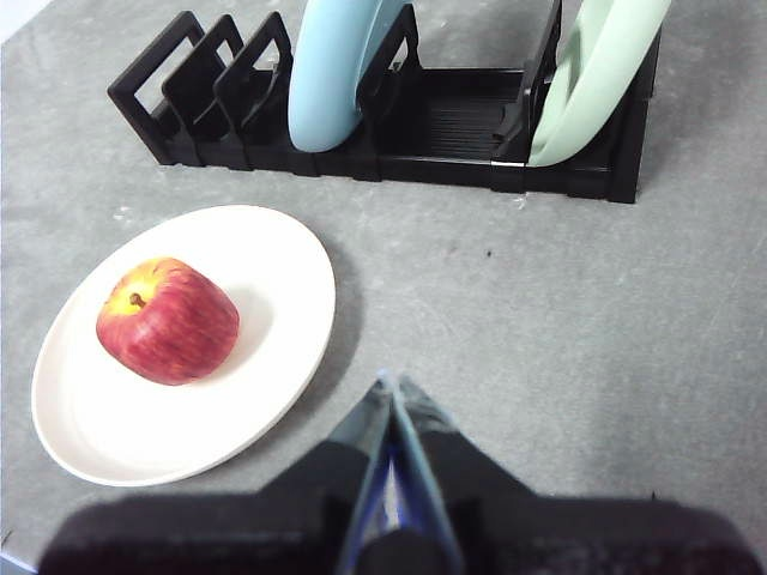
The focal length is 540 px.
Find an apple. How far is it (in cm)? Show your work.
Location: (167, 320)
Edges: (114, 287), (224, 361)
Size in pixels = sqrt((224 - 114)^2 + (361 - 287)^2) = 133 px
Physical size ≈ 7.5 cm
Depth = focal length * physical size / size in pixels = 540 * 7.5 / 133 = 30.5 cm
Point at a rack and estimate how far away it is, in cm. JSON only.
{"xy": [444, 126], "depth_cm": 42.5}
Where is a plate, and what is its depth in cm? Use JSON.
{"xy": [276, 277], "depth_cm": 36.8}
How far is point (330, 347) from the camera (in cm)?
33.7
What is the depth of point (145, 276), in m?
0.31
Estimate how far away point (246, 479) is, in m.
0.30
